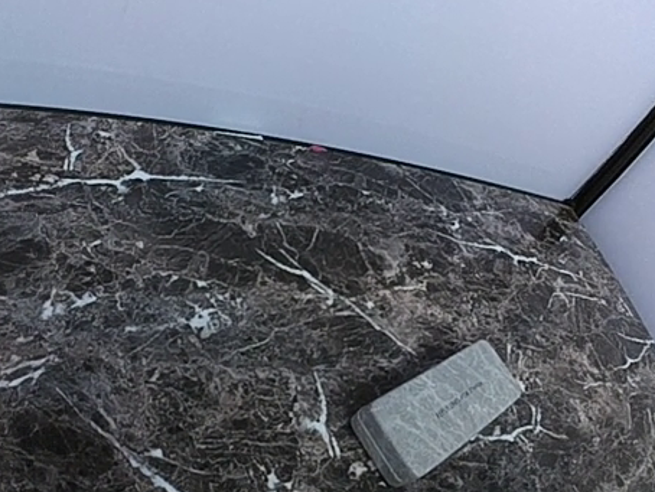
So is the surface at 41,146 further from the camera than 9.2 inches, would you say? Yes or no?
yes
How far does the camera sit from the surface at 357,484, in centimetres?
I'd say 33 centimetres.
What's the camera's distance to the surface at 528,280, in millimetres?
It's 606 millimetres away.
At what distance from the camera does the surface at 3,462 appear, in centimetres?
Estimated at 23 centimetres.
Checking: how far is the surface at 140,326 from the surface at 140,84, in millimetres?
About 282 millimetres, straight-line.
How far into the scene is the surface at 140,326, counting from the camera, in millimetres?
Roughly 337 millimetres.
